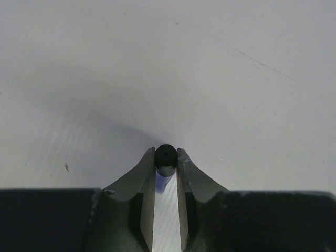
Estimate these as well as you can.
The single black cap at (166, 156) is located 1.9 cm from the end effector's fingertips.
